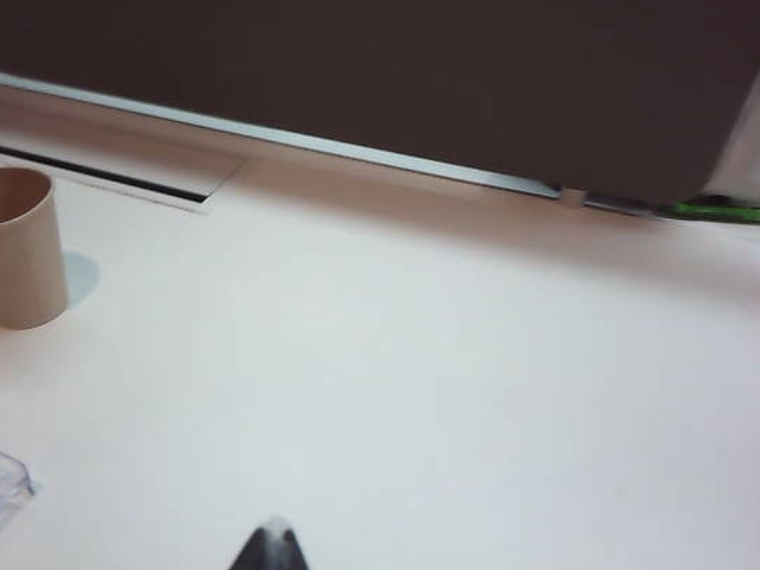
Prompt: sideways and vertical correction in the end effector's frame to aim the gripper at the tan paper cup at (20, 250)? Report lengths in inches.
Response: Left by 7.8 inches and down by 4.5 inches.

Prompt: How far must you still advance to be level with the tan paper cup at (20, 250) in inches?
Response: 11.6 inches.

